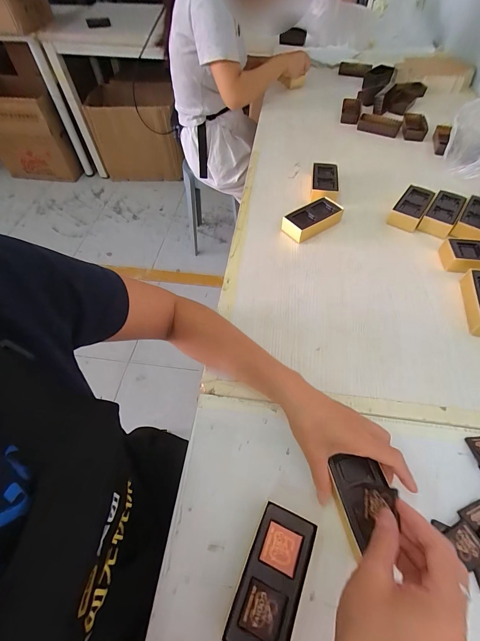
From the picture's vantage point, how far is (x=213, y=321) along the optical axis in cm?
39.0

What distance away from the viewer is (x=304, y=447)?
318 millimetres

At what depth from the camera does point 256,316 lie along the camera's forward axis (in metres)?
0.48

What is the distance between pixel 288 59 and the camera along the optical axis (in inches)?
39.50

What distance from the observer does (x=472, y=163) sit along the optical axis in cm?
65.4

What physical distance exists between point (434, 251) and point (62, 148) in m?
2.55

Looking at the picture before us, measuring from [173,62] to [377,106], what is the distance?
2.404 ft

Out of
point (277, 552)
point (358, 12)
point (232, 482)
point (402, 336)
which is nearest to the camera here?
point (277, 552)

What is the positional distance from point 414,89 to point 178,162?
1.52 metres

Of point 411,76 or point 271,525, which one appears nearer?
point 271,525

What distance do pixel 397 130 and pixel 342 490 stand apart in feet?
3.19

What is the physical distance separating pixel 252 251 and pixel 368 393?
0.33 m

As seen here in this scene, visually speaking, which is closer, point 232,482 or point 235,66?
point 232,482

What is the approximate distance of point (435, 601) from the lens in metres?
0.19

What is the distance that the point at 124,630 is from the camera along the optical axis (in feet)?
1.20

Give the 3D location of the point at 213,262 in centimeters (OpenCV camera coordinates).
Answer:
(-15.5, -34.5, 172.3)

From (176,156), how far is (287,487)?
218.3 cm

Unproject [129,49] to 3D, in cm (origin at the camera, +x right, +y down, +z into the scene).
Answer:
(-63.7, -155.8, 167.6)

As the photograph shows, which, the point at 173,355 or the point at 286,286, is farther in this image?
the point at 173,355

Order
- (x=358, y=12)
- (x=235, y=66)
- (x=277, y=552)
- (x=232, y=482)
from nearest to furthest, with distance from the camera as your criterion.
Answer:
(x=277, y=552) < (x=232, y=482) < (x=235, y=66) < (x=358, y=12)

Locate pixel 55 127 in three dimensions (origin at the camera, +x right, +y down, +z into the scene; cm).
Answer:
(-129.4, -135.3, 204.6)

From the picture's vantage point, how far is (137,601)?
14.97 inches

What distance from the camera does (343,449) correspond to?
12.02 inches
